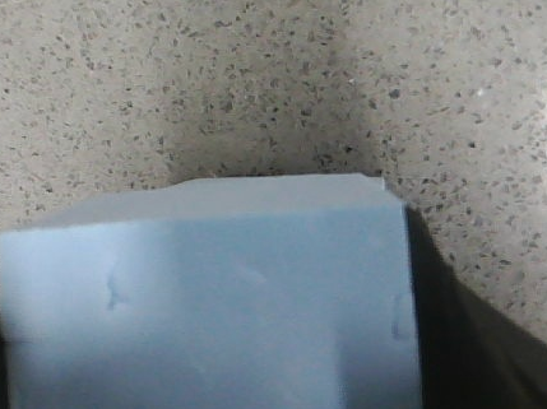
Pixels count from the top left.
Tell which is farther away: the point at [328, 138] or the point at [13, 61].
The point at [13, 61].
how far away is the point at [236, 357] from the camera in this shot
About 90 mm.
What's the depth to the point at [429, 303]?
About 103 mm.
What depth would a depth sensor at the camera report for the point at [226, 231]?
About 89 mm.
The point at [296, 12] is how far from the camera?
About 207 mm.
Determine whether the point at [1, 277] is located at a distance greater than 200 mm from the camera. Yes or no?
No.
